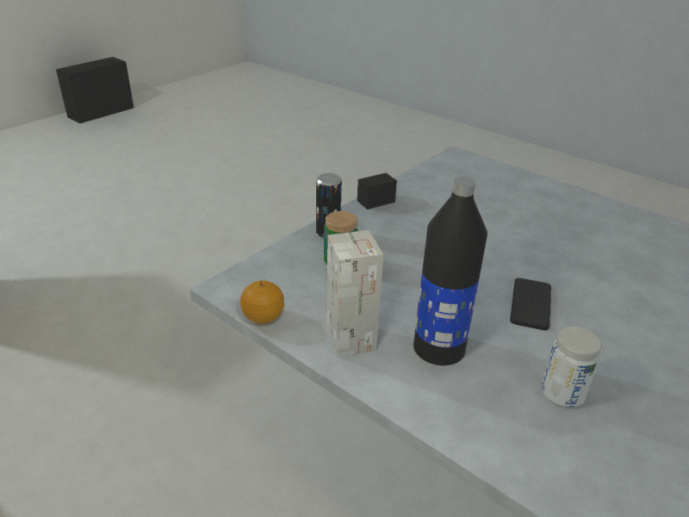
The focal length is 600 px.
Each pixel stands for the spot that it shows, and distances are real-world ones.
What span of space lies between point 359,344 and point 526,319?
313mm

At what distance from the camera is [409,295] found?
1138 mm

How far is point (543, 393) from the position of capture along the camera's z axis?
929 millimetres

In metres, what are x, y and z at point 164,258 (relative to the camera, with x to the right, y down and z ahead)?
(-0.687, 0.002, 2.307)

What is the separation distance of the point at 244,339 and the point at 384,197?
0.785m

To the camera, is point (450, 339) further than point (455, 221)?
Yes

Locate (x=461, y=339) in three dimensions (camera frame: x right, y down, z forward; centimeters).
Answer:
(18.6, 12.8, 96.0)

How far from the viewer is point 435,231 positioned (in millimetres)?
870

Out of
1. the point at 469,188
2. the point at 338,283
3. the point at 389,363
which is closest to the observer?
the point at 469,188

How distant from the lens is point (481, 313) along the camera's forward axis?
1098 millimetres

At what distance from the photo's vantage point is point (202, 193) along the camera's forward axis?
9.026 feet

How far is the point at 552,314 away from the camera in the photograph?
110.2 centimetres

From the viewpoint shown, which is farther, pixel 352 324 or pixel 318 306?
pixel 318 306

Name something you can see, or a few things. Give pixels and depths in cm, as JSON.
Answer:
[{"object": "phone", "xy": [530, 304], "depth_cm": 111.0}, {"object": "box", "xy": [353, 291], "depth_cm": 92.4}, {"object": "can", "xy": [326, 198], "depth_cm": 123.5}, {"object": "jar", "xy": [571, 366], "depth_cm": 86.7}]

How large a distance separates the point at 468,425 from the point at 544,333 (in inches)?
10.61

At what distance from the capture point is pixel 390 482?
1513mm

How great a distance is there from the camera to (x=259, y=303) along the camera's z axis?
1013 millimetres

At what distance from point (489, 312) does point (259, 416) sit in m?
0.838
